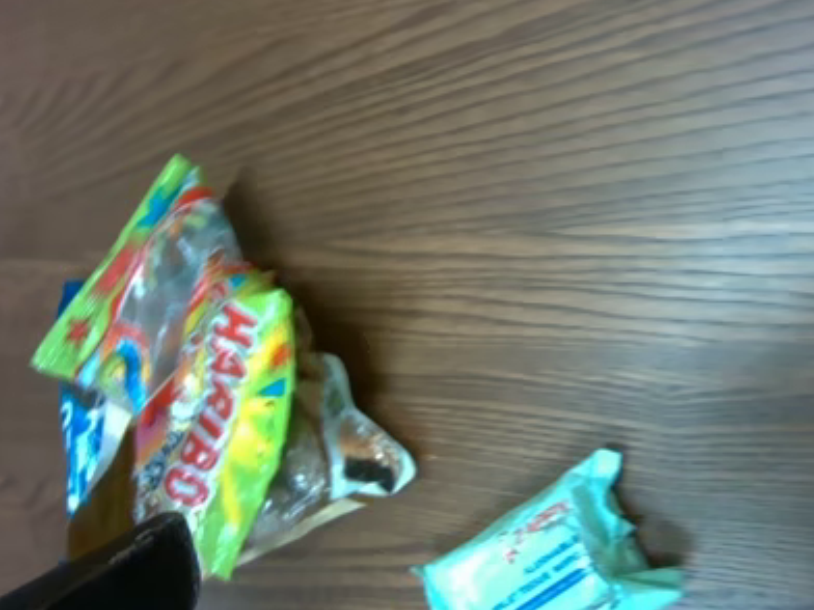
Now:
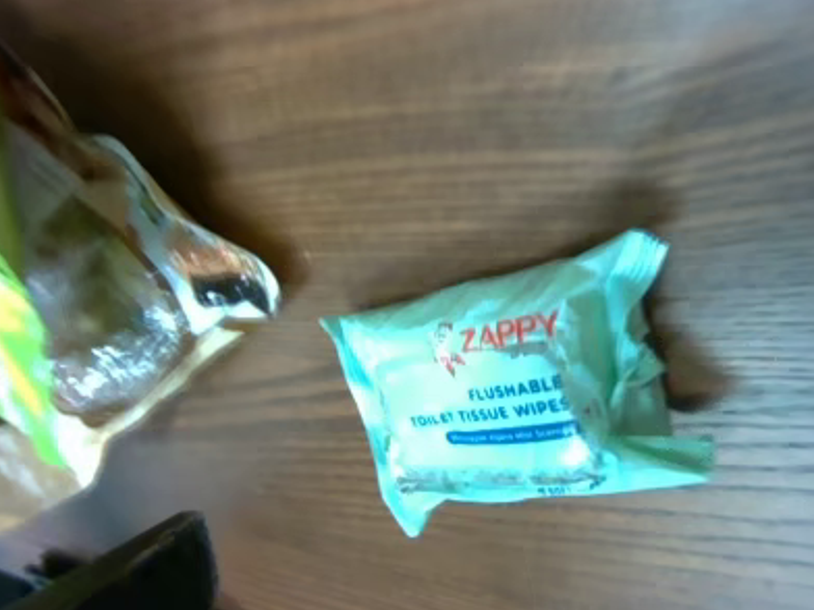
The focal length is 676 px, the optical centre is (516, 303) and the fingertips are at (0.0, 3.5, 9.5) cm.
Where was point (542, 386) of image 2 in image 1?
[568, 544]
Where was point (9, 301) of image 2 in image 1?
[256, 447]
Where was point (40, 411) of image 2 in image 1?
[234, 527]
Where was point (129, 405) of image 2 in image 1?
[253, 546]
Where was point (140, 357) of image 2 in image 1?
[285, 509]
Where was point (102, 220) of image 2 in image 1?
[302, 407]
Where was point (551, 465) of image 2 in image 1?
[582, 601]
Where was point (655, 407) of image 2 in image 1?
[638, 563]
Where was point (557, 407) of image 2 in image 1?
[579, 555]
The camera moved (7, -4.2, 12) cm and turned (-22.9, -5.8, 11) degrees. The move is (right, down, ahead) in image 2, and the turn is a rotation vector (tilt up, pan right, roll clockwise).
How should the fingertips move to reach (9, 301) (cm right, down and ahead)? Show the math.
Match in image 1: (256, 447)
Lens distortion: small
Corrected for the turn = (256, 447) rotated by (22.9, 5.8, -11) degrees = (341, 213)
Shift in x = 341 - 9 = 332 px
Pixels from centre = 341 - 516 = -175 px
Depth = (focal length * move right - pixels from centre * move ahead) / shift = (676 * 7 - (-175) * 12) / 332 = (4732 - (-2100)) / 332 = 6832 / 332 = 20.6 cm
Right of the camera ~ -15.7 cm
Down from the camera ~ -0.1 cm
From the fingertips = (right, down, depth) - fingertips = (-15.7, -0.1, 20.6) - (0.0, 3.5, 9.5) = (-15.7, -3.6, 11.1) cm
Is that point where the fingertips would close? no
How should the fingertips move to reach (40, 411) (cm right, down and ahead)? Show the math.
Match in image 1: (234, 527)
Lens distortion: small
Corrected for the turn = (234, 527) rotated by (22.9, 5.8, -11) degrees = (344, 286)
Shift in x = 344 - 40 = 304 px
Pixels from centre = 344 - 516 = -172 px
Depth = (focal length * move right - pixels from centre * move ahead) / shift = (676 * 7 - (-172) * 12) / 304 = (4732 - (-2064)) / 304 = 6796 / 304 = 22.4 cm
Right of the camera ~ -16.0 cm
Down from the camera ~ 3.6 cm
From the fingertips = (right, down, depth) - fingertips = (-16.0, 3.6, 22.4) - (0.0, 3.5, 9.5) = (-16.0, 0.1, 12.9) cm
Is that point where the fingertips would close? no
